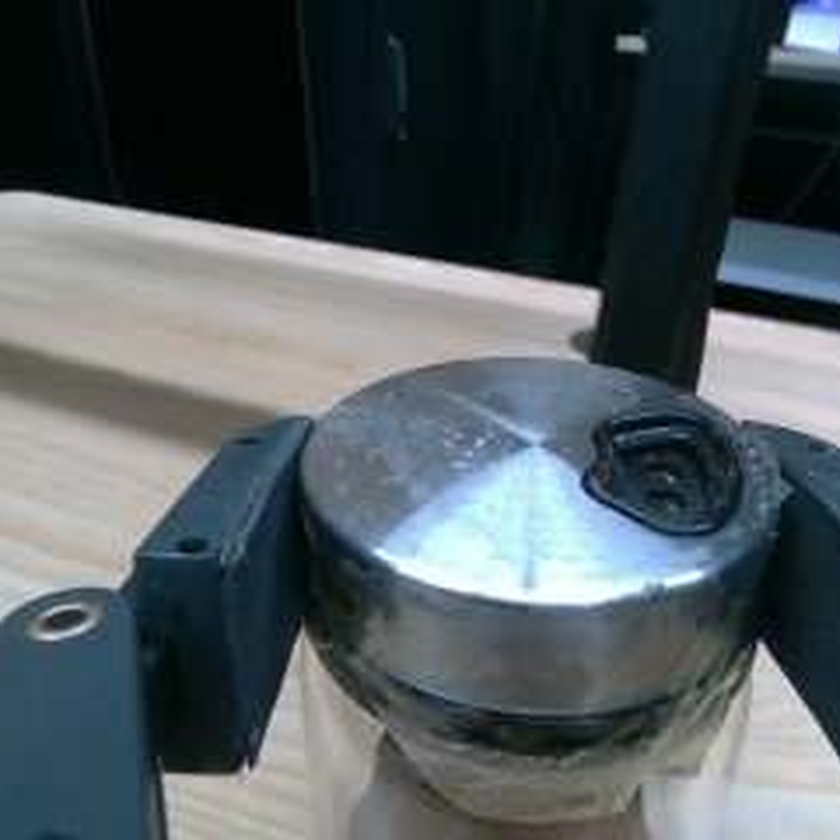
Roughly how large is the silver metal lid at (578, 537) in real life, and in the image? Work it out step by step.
Physical span ≈ 4.2 cm
Opposite edges: (313, 537), (771, 537)
Span in the image = 771 - 313 = 458 px
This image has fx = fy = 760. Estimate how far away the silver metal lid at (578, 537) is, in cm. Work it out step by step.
Depth = focal length * physical span / span in the image = 760 * 4.2 / 458 = 7.0 cm
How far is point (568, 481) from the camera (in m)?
0.072
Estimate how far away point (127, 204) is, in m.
1.501
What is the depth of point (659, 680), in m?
0.064
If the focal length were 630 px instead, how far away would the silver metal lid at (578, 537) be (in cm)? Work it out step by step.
Depth = focal length * physical span / span in the image = 630 * 4.2 / 458 = 5.8 cm
